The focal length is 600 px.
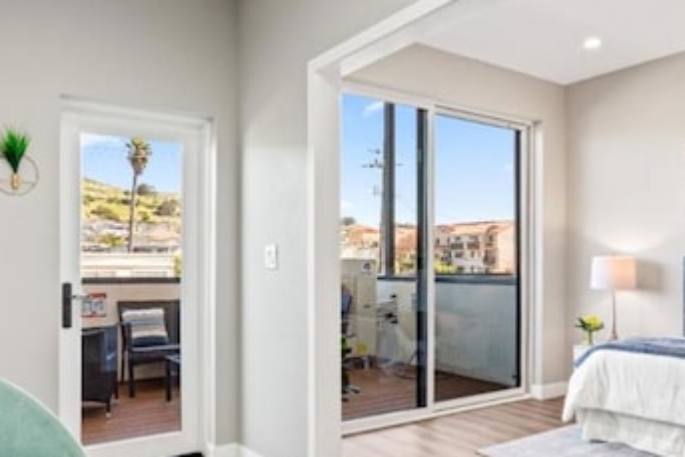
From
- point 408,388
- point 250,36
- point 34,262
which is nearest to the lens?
point 34,262

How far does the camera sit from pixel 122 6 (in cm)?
348

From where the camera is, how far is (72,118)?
3.36 metres

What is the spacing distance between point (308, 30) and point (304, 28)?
47mm

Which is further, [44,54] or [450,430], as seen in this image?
[450,430]

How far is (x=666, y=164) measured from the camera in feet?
16.7

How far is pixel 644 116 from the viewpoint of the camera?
207 inches

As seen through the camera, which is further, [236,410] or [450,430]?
[450,430]

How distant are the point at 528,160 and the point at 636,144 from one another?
890mm

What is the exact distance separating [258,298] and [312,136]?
99 cm

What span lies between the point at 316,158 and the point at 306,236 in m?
0.38

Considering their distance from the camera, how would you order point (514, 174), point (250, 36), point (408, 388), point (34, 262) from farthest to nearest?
point (514, 174)
point (408, 388)
point (250, 36)
point (34, 262)

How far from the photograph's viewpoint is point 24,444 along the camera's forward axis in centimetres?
201

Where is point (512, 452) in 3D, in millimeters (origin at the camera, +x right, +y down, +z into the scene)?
(1068, 1406, 3638)

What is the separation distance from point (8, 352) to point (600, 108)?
5.03 meters

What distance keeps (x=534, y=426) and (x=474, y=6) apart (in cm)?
309

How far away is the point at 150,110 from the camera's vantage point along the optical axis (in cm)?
351

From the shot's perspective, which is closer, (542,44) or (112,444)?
(112,444)

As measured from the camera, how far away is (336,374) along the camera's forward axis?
293 centimetres

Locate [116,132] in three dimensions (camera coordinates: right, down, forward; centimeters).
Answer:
(-127, -52, 350)

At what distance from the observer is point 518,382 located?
5.29 meters

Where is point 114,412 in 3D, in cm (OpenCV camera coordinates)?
(-133, 108, 342)

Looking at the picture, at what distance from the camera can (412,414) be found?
450 cm
